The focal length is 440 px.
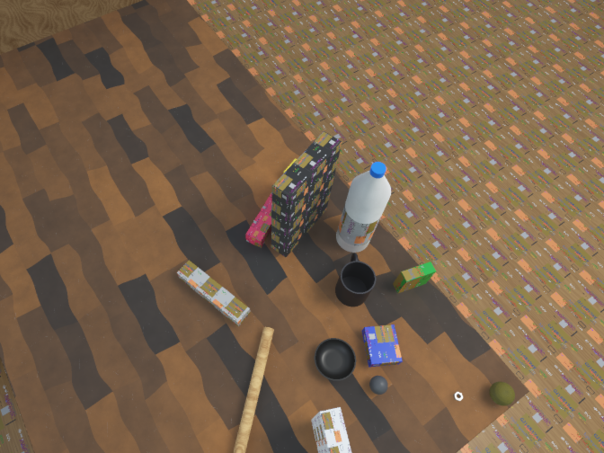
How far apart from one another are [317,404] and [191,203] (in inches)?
23.83

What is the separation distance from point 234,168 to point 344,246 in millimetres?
391

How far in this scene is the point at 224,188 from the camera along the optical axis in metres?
1.22

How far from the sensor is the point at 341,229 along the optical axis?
3.631 feet

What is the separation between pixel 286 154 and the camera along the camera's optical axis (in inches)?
50.86

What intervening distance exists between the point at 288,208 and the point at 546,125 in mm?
1926

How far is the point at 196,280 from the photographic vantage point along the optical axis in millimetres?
1050

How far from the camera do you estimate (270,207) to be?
115.7cm

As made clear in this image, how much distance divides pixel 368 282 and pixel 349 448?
405mm

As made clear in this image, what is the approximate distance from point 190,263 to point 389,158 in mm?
1347

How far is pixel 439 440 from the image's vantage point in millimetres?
960

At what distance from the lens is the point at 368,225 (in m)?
1.03

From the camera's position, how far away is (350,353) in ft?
3.34

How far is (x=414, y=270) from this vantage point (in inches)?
41.47

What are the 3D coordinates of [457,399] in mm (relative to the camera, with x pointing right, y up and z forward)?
(338, -379, 995)

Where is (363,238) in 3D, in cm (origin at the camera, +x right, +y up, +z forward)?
(14.8, -3.0, 108.8)

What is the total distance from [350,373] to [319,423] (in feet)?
0.59

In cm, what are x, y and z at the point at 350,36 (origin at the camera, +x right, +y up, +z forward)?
(27.1, 108.6, 254.5)
